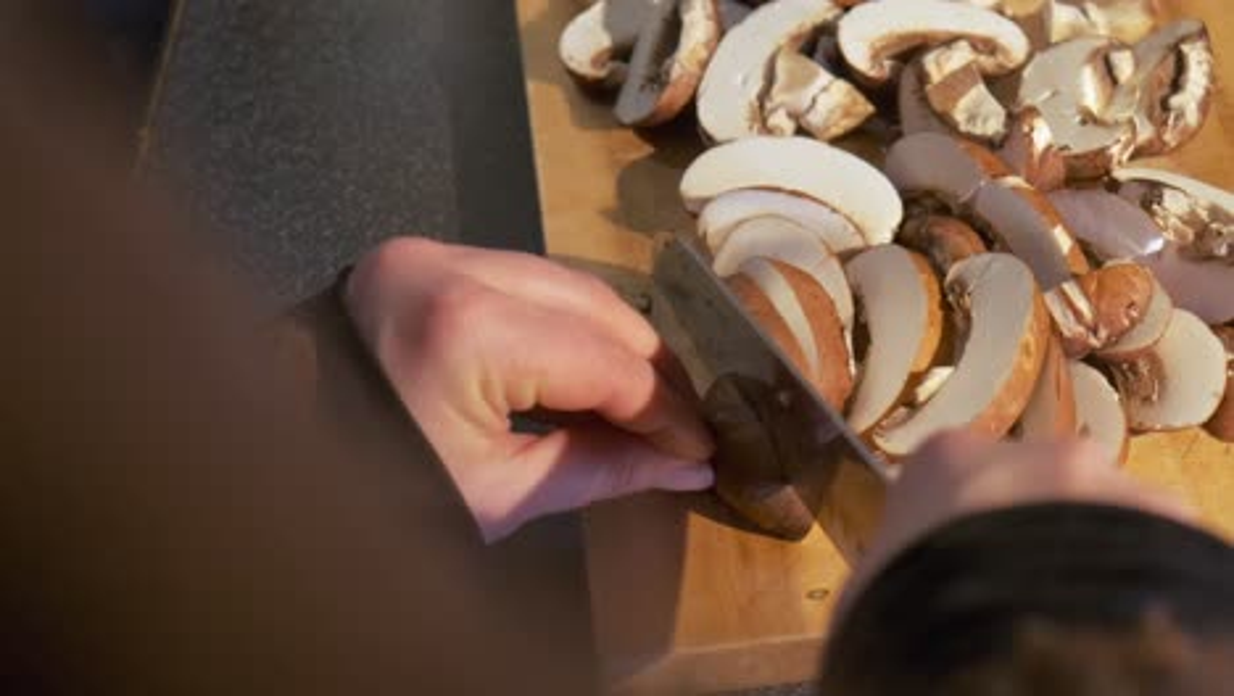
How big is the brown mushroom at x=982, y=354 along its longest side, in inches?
2.3 in
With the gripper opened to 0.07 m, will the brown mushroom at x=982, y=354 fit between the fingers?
Yes
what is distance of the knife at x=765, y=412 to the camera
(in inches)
20.8 in
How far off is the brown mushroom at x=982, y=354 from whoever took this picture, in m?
0.552 m
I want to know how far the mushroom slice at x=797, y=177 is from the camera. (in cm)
61.7 cm
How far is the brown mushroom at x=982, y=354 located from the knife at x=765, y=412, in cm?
6.4 cm
